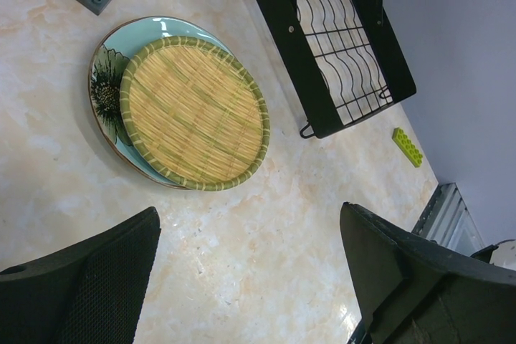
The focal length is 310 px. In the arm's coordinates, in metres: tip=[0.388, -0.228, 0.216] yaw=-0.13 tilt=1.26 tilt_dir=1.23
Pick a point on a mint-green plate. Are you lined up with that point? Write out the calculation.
Mint-green plate: pixel (137, 32)
Where the gripper would land if lowered straight down: (141, 245)
Gap right in the image ≈ -0.038 m
Gap up in the image ≈ 0.217 m
Image right, in the arm's axes = (cos(yaw), sin(yaw)) = (cos(-0.13), sin(-0.13)) = (0.992, -0.130)
Image up, in the arm's axes = (-sin(yaw), cos(yaw)) = (0.130, 0.992)
Move = gap right * image right + gap up * image up = -0.038 * (0.992, -0.130) + 0.217 * (0.130, 0.992) = (-0.009, 0.220) m
Goal = tip + move = (0.388, -0.228) + (-0.009, 0.220) = (0.379, -0.008) m
Distance to move = sqrt((-0.009)^2 + 0.220^2) = 0.220 m
Lined up (within 0.02 m)? 0.220 >= 0.02, so no
